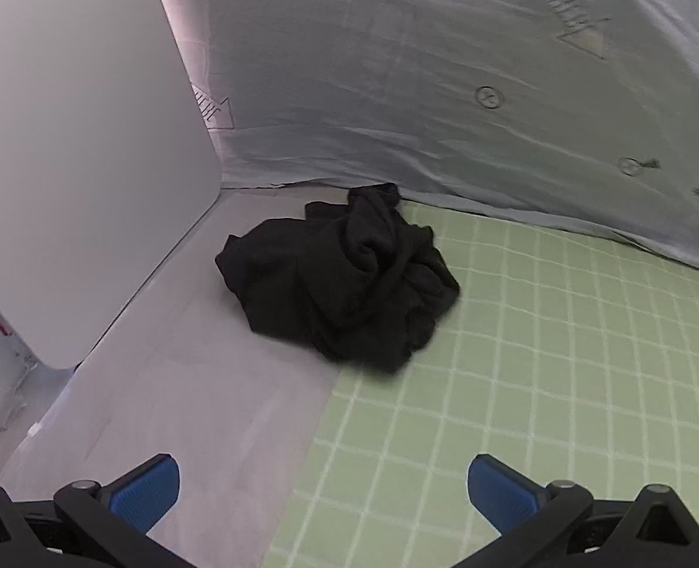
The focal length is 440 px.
camera distance difference the pale blue sheet seen at 442,74 vs pixel 76,240 - 7.7 centimetres
camera distance difference pixel 273,40 vs the crumpled black garment seen at 342,280 - 12.9 centimetres
pixel 568,143 camera range - 48.7 centimetres
camera-to-green checked mat seen at 559,368 distance - 40.1 centimetres
pixel 86,434 distance from lens - 36.7 centimetres
